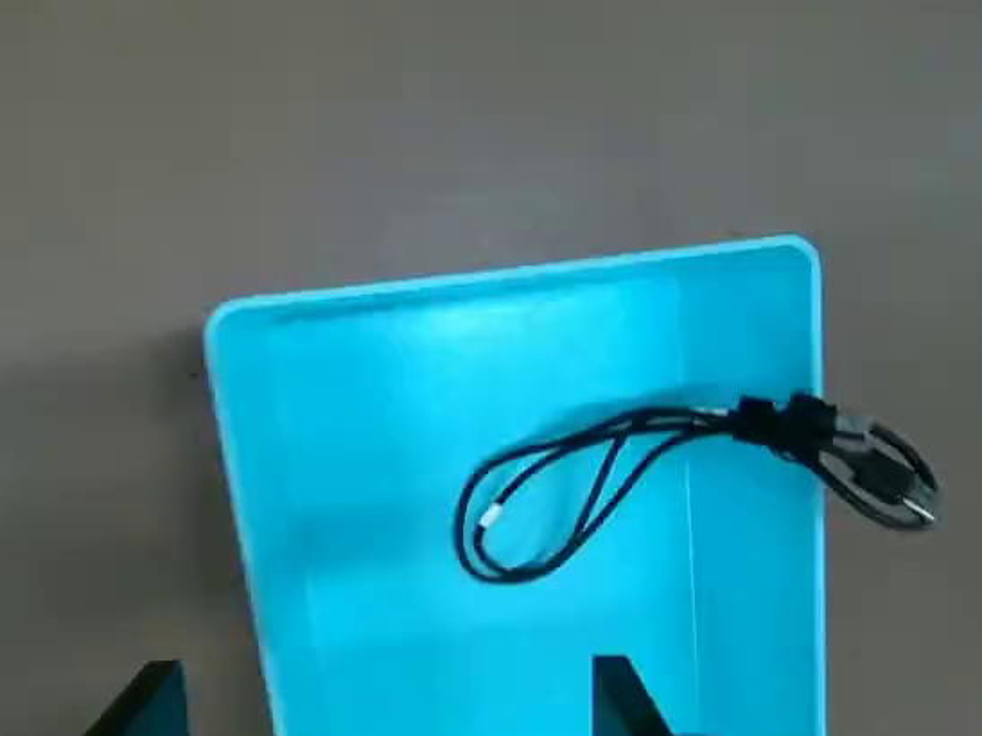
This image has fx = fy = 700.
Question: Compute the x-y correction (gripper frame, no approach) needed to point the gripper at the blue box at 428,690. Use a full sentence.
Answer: To center the blue box at 428,690 on the tool axis, the gripper moves 5 millimetres right and 124 millimetres down.

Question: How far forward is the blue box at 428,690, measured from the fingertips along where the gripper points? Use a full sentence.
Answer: Projected onto the approach axis, the distance from the fingertips to the blue box at 428,690 comes to 221 millimetres.

